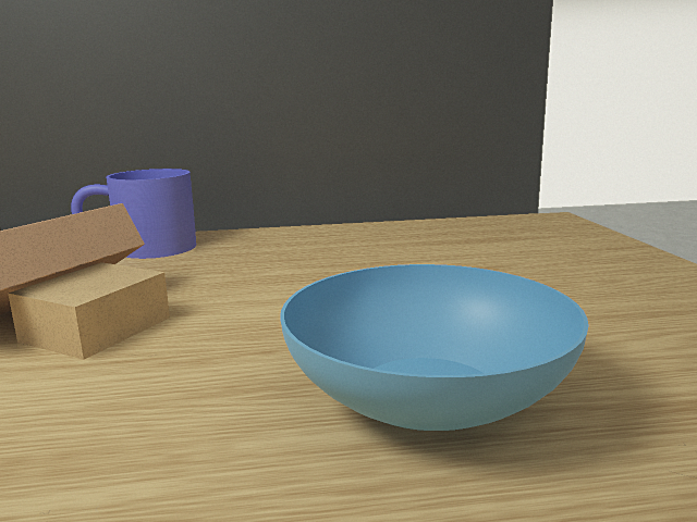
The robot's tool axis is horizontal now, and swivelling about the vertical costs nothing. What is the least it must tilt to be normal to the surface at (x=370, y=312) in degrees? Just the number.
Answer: 38
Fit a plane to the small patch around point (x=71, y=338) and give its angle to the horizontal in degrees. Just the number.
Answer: 90
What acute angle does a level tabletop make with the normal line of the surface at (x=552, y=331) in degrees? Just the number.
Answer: 30
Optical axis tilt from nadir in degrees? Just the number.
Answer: 74
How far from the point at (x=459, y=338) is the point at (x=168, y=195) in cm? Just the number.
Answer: 33.6
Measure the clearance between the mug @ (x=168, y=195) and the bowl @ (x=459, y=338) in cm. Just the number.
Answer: 27.8
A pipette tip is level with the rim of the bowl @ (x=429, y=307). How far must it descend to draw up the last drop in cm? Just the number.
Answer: 4.4
